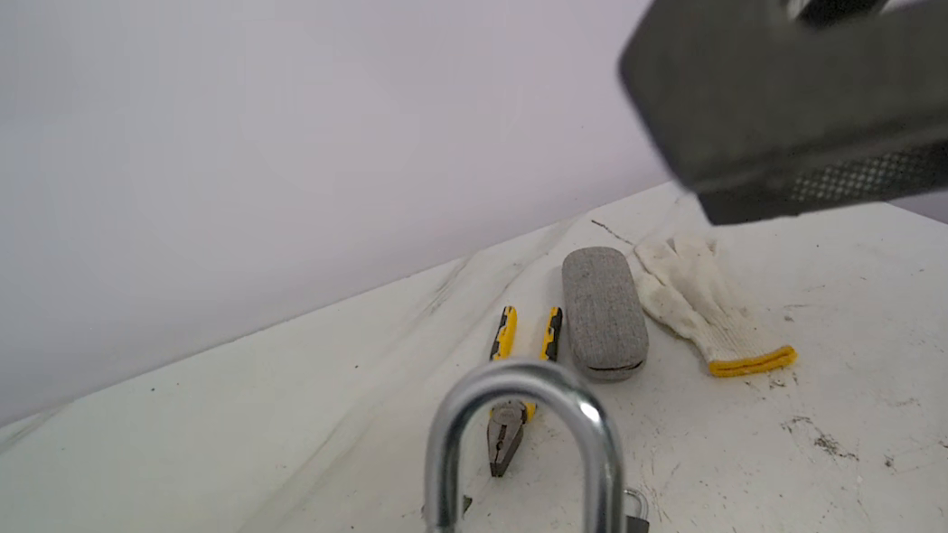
### Does the gray case at 604,331 measure over 4 inches across? (Y/N)
N.

### To place the white glove at the horizontal centre of the image, should we move it left or right?
Left.

